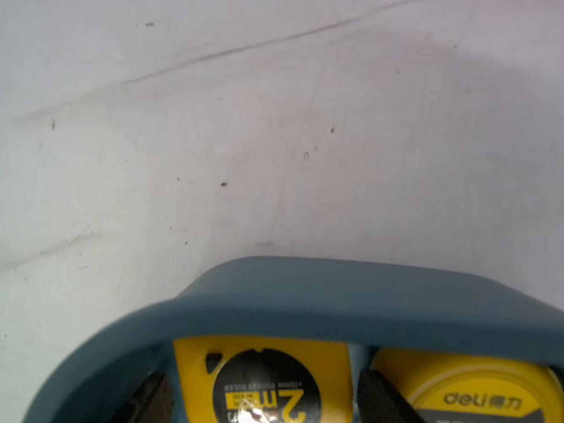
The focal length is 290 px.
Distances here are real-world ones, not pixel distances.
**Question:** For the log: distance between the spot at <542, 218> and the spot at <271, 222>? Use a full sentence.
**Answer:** Measured in 3D, the distance from the spot at <542, 218> to the spot at <271, 222> is 92 millimetres.

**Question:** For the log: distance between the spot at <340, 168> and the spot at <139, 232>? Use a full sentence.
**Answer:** Measured in 3D, the distance from the spot at <340, 168> to the spot at <139, 232> is 78 millimetres.

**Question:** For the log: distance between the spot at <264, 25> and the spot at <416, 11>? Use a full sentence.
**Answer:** Measured in 3D, the distance from the spot at <264, 25> to the spot at <416, 11> is 47 millimetres.

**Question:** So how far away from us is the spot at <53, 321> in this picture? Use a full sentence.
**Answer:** The distance from the camera to the spot at <53, 321> is 113 millimetres.

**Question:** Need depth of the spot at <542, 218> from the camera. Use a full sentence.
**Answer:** From the viewpoint of this photo, the spot at <542, 218> is 107 millimetres away.

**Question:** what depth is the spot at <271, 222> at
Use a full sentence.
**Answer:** The picture puts the spot at <271, 222> at a depth of 107 millimetres.

